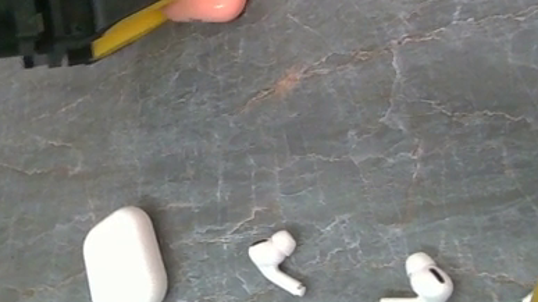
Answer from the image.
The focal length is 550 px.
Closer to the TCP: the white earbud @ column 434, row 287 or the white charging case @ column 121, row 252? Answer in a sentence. It would be the white earbud.
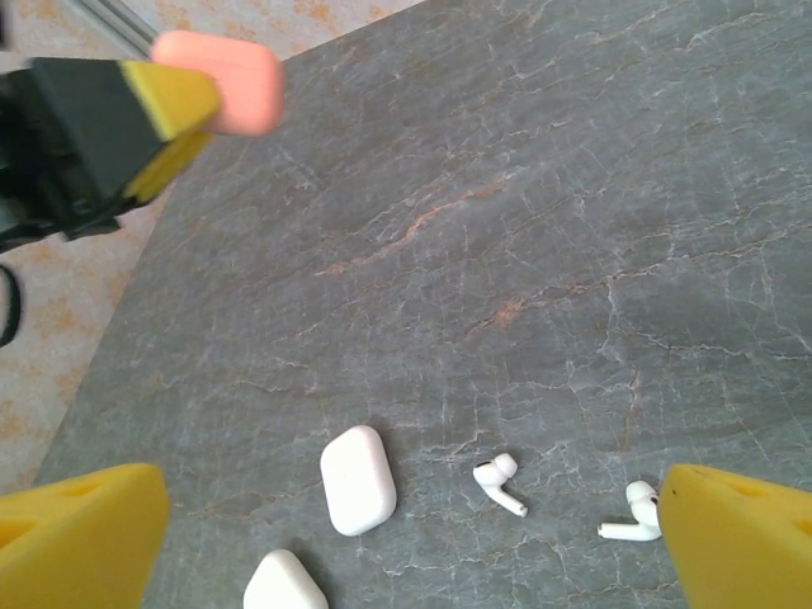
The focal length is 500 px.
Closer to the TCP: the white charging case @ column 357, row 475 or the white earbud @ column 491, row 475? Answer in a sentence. It would be the white earbud.
